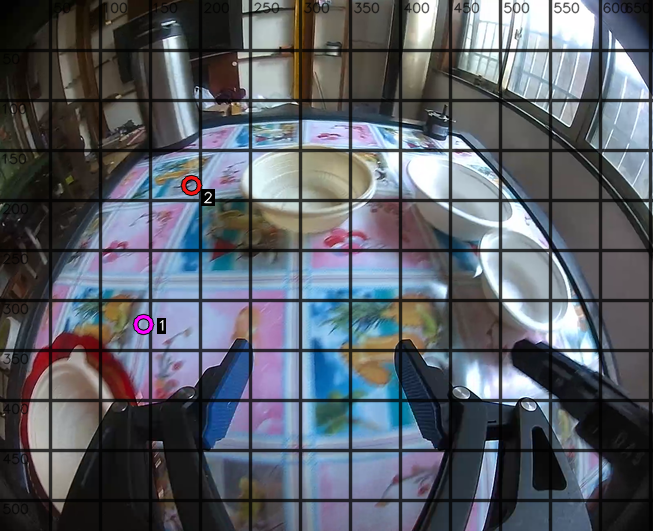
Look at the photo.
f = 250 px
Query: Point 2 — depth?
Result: Approximately 0.321 m.
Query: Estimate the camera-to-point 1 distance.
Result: Approximately 0.191 m.
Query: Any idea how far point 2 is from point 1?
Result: Approximately 0.224 m.
